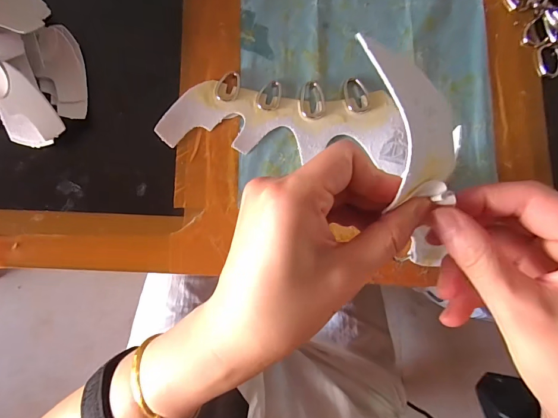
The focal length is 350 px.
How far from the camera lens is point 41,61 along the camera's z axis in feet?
0.86

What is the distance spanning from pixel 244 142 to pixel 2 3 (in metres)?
0.20

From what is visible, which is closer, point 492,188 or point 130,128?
point 492,188

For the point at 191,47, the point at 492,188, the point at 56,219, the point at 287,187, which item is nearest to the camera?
the point at 287,187

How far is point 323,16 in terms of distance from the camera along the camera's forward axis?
0.30 meters

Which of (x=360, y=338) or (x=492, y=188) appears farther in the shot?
(x=360, y=338)

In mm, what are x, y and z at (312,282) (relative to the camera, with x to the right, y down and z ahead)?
(14, 33, 157)

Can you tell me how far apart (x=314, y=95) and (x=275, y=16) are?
0.08 m

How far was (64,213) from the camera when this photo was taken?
0.26 metres

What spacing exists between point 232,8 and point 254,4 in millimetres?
20

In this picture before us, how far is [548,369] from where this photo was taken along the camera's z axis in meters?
0.16

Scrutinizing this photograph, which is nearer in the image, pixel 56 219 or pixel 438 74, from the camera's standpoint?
pixel 56 219

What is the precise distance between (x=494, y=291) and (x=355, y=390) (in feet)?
0.98

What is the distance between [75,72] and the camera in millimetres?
275

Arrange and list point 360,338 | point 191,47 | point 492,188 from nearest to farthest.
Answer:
point 492,188, point 191,47, point 360,338

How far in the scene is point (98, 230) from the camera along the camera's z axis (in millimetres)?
264

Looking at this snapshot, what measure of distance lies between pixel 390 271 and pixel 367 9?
0.726 feet

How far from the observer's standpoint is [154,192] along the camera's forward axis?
0.27 metres

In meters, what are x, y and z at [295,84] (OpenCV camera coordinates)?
(0.012, -0.104, 0.290)

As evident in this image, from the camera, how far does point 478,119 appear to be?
292mm

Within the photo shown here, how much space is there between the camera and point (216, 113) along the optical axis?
27.9 cm

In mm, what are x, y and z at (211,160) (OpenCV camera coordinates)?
(-55, -39, 276)

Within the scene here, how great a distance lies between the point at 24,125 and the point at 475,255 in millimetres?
317
